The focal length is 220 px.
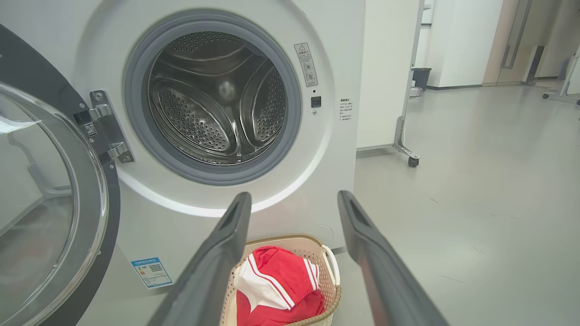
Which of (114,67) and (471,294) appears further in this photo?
(471,294)

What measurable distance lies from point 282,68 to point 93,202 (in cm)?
35.0

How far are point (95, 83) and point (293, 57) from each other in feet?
1.077

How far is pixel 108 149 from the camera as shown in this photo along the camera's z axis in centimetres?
37.1

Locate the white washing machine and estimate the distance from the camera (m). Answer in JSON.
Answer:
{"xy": [317, 181], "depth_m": 0.508}

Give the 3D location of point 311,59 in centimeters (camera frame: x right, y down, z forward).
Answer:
(3.5, -20.1, 38.9)

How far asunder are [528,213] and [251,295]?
985 millimetres

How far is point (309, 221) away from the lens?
1.888ft

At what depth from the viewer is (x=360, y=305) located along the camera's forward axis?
1.816 feet

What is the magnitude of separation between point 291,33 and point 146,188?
0.404 metres

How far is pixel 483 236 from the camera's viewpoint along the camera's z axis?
27.10 inches

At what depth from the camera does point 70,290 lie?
9.92 inches

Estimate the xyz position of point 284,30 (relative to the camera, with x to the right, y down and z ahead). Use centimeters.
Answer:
(-1.0, -23.9, 36.2)

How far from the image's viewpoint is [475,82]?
2795 mm

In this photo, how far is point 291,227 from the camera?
57.0 cm

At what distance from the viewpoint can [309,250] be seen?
54.8cm

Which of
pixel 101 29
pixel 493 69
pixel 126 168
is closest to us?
pixel 101 29

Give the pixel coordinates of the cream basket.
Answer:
(328, 271)

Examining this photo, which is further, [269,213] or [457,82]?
[457,82]
